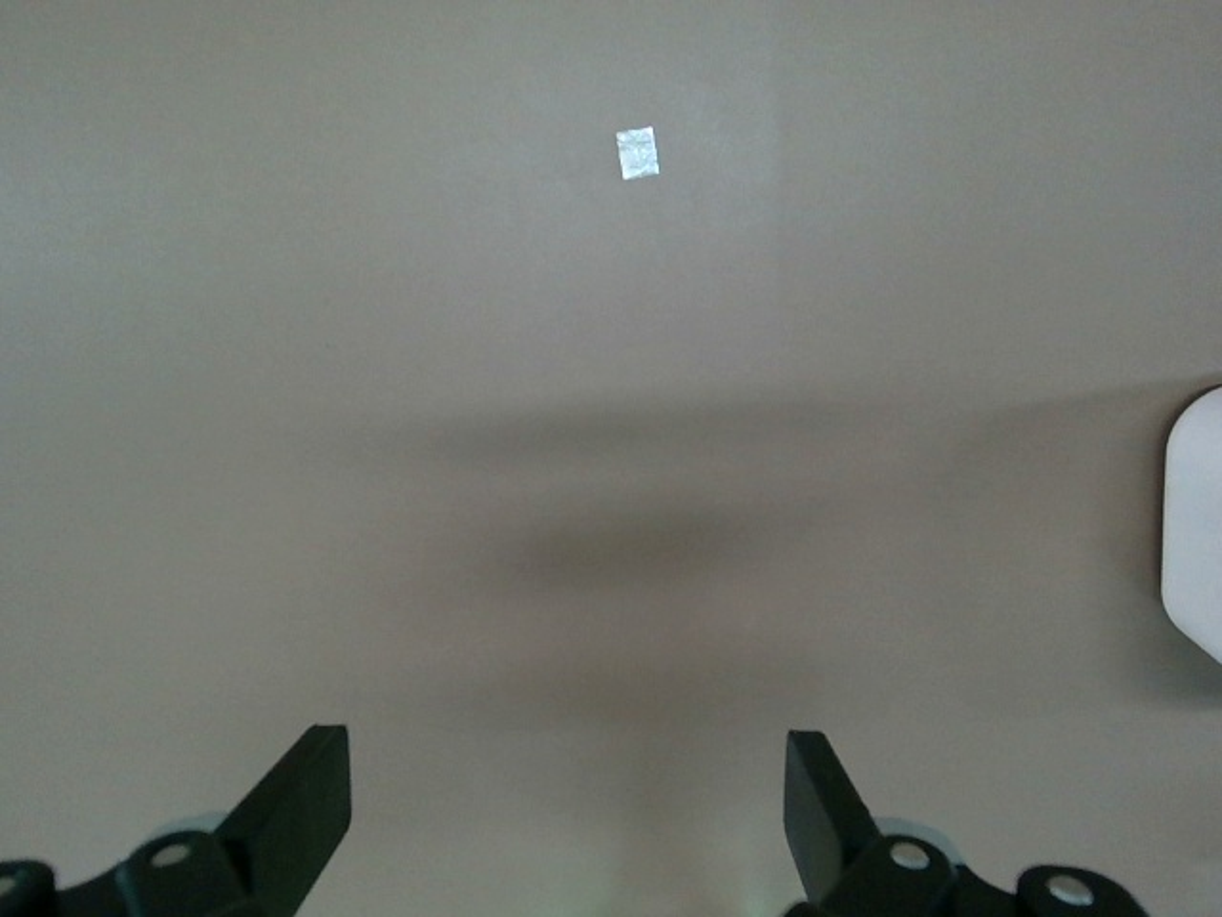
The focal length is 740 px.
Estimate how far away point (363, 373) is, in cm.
51.8
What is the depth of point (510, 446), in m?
0.530
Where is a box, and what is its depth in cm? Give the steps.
Pixel: (1194, 526)
Edge pixels: (1191, 402), (1191, 640)
Apparent span = 640 - 402 = 238 px
Real span ≈ 16.5 cm
Distance = focal length * real span / apparent span = 740 * 16.5 / 238 = 51.3 cm
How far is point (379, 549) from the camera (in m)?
0.555
